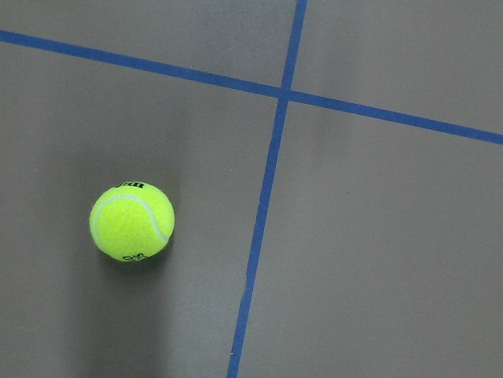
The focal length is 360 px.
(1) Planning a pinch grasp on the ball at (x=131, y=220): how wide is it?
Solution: About 6.7 cm.
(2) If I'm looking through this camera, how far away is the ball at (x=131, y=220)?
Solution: About 28.9 cm.
